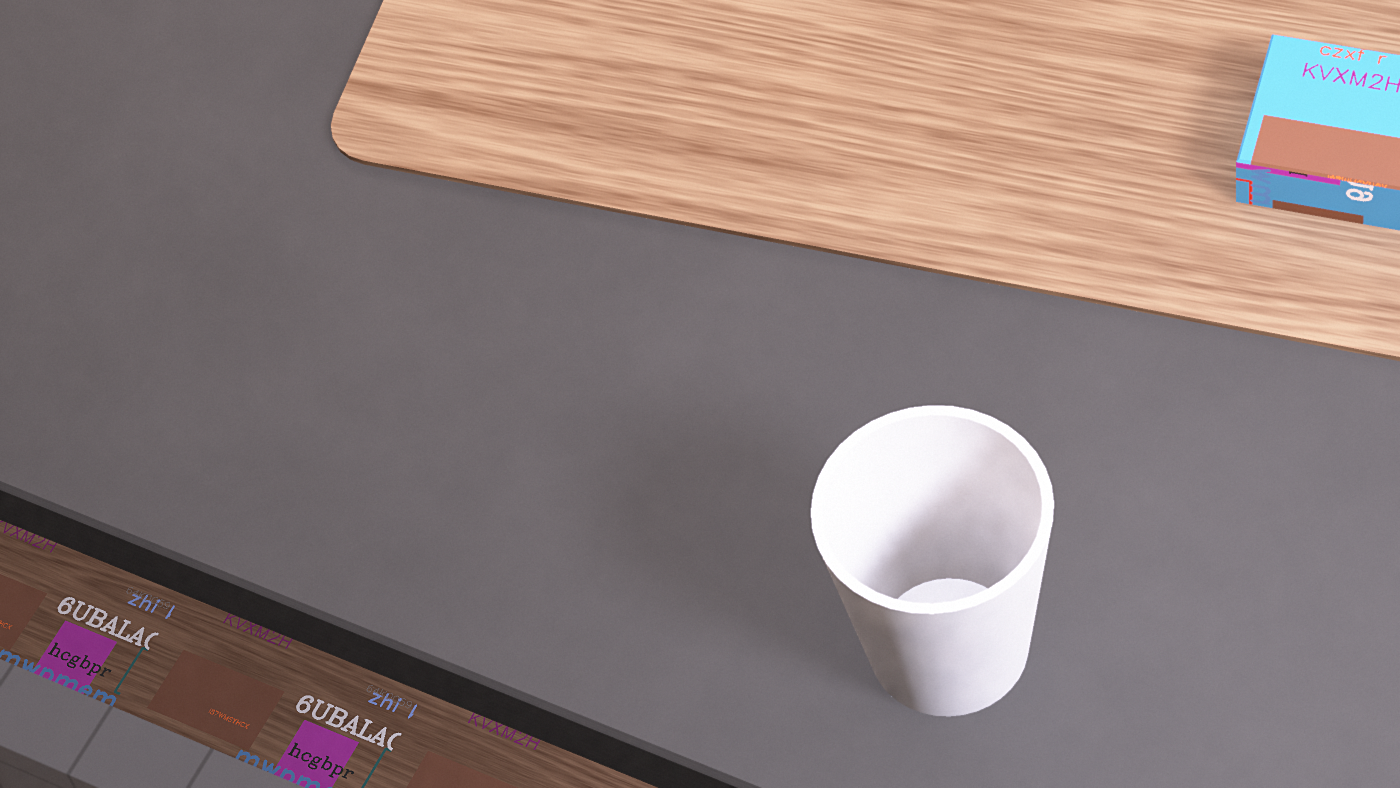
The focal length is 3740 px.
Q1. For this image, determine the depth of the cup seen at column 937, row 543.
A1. 1105 mm

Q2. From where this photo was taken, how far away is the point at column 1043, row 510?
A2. 1039 mm

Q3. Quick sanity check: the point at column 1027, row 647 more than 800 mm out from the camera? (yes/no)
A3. yes

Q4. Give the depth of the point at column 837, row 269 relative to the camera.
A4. 1189 mm

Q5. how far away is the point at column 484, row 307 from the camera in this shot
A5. 1196 mm

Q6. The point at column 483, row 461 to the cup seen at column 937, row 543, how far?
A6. 152 mm

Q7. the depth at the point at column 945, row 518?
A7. 1096 mm

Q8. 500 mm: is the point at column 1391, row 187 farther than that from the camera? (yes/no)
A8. yes

